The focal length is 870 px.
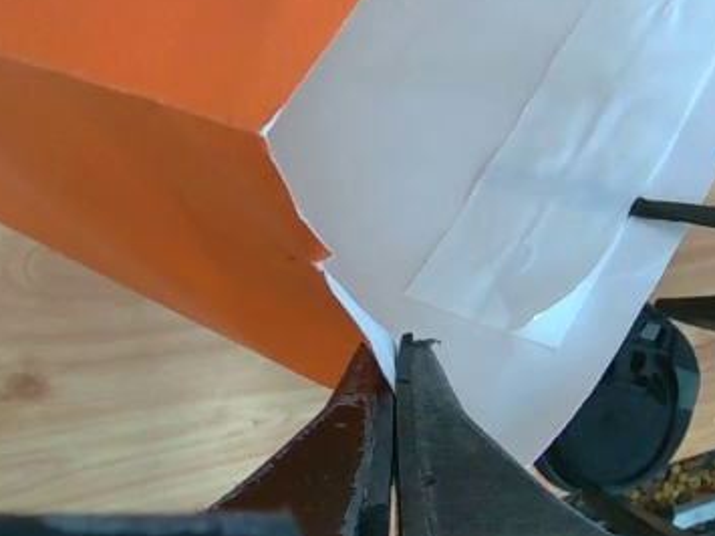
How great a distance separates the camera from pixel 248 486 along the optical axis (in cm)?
8.6

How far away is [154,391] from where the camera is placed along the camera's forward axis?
384mm

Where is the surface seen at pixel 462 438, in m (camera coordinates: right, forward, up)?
(0.012, 0.098, -0.019)

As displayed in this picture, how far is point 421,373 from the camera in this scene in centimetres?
12.3

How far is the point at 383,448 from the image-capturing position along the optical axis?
0.101 metres

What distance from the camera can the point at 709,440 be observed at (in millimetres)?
534

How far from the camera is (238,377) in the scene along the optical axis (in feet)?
1.312

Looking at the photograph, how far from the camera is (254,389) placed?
1.324ft

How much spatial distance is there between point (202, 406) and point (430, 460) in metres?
0.314

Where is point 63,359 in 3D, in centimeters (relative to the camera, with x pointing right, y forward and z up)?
(-12.1, 36.6, -3.8)

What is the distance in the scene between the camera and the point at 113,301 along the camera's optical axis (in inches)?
14.66

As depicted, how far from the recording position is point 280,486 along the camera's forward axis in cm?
8.6

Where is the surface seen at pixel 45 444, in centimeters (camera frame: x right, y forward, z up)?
(-12.8, 36.7, -7.3)
